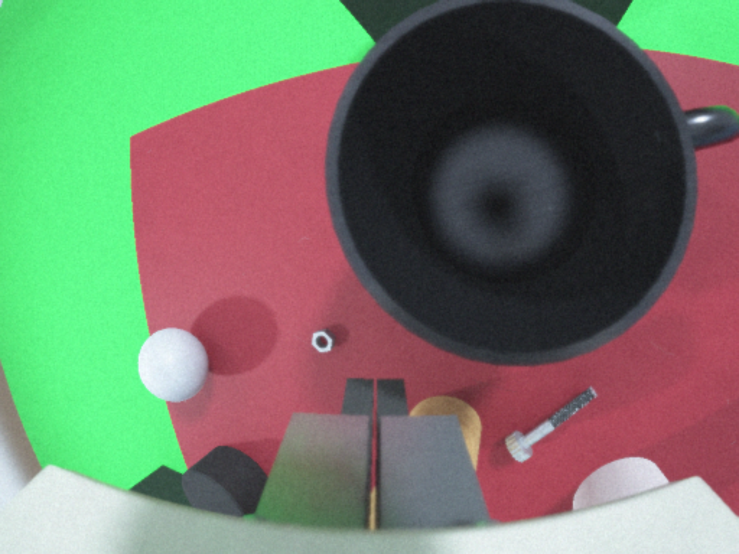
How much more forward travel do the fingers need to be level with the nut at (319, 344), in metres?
0.053 m.
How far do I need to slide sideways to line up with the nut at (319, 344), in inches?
Left: 1.1 in.
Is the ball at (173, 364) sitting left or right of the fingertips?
Left.
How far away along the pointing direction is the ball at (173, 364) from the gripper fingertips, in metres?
0.045 m.
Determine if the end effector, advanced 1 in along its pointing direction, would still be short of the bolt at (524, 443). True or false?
False.
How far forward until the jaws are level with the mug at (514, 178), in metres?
0.027 m.
